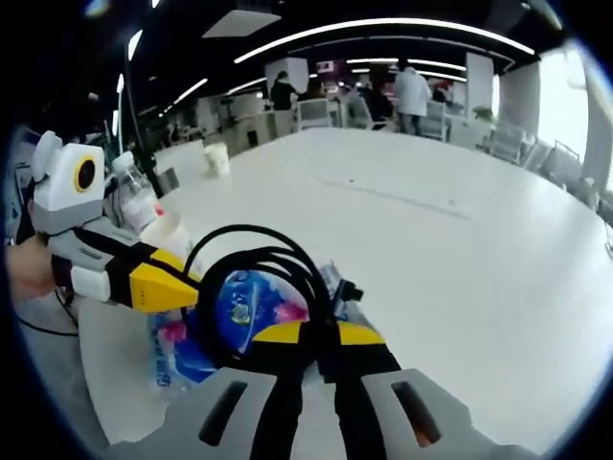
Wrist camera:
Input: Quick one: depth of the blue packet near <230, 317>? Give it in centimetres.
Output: 15 centimetres
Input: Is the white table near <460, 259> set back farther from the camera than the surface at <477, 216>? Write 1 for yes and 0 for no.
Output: 0
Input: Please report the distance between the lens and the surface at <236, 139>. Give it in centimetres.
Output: 405 centimetres
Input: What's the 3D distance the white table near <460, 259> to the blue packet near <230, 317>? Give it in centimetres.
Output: 26 centimetres
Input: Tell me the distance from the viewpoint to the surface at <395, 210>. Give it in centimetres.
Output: 30 centimetres
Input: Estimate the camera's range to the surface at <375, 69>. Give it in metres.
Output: 2.21 metres
